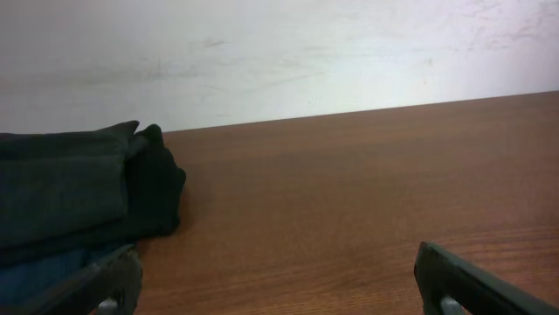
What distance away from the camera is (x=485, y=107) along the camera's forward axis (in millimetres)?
622

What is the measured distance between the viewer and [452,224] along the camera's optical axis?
33.1 centimetres

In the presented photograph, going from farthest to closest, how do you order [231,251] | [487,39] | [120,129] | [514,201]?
[487,39] > [120,129] > [514,201] > [231,251]

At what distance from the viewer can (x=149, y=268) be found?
0.30m

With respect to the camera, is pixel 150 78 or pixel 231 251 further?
pixel 150 78

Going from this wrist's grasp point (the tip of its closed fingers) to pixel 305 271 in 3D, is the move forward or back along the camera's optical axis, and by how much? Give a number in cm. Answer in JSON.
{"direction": "forward", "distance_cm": 19.3}

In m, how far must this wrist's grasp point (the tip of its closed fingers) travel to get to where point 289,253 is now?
0.23

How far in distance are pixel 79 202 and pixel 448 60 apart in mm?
696

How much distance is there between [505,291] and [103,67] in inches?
25.33

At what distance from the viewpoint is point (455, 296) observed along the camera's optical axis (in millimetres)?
75

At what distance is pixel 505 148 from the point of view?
18.49 inches

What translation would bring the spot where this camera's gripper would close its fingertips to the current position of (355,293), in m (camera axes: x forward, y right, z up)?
(0.168, 0.070, -0.092)

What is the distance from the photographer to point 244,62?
560mm

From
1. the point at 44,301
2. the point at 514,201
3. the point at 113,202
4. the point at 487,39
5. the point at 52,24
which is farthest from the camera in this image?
the point at 487,39

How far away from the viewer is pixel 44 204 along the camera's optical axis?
0.25 meters

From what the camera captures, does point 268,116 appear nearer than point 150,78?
No

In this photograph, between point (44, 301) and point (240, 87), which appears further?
point (240, 87)

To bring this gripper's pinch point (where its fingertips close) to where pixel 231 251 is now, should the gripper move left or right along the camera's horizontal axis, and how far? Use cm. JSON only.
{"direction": "left", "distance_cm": 5.5}

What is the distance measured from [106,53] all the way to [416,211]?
585mm

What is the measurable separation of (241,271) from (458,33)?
624 millimetres

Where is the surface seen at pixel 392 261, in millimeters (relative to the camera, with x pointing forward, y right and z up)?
(292, 116, -106)

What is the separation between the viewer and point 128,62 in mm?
535

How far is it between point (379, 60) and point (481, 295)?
1.957 feet

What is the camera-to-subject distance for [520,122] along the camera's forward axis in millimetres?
548

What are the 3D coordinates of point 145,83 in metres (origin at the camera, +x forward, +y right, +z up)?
(0.557, -0.267, 0.147)

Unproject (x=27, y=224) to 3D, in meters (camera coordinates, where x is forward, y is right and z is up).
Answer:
(0.236, -0.213, -0.055)

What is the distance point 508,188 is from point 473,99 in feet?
1.20
